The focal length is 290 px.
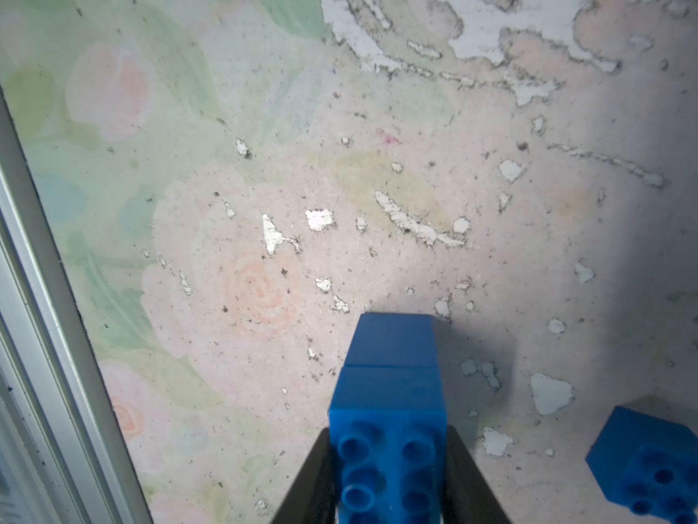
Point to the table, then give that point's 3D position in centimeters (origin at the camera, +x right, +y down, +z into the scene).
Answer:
(275,181), at (-3.0, -3.1, 12.8)

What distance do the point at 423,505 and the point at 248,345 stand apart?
10.7 cm

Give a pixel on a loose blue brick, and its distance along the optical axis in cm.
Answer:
(655, 467), 9.5 cm

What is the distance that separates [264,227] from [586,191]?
0.128 metres

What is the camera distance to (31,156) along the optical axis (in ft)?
0.511

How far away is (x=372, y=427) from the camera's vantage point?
0.077 metres

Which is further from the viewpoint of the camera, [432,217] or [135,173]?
[135,173]

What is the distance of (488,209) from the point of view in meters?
0.109

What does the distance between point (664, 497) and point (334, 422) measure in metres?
0.136

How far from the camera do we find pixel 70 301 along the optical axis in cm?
17.9

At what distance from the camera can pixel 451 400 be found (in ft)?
0.437

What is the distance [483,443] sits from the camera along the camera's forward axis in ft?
0.443

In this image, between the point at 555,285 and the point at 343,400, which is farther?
the point at 555,285

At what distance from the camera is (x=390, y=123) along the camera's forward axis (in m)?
0.111

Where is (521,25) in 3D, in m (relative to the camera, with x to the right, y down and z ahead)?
(0.057, -0.072, 0.092)

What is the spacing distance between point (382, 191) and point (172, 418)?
175 millimetres

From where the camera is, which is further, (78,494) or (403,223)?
(78,494)

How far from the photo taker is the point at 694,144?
0.284ft

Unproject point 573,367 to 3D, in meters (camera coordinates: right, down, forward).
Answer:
(0.096, 0.042, 0.115)
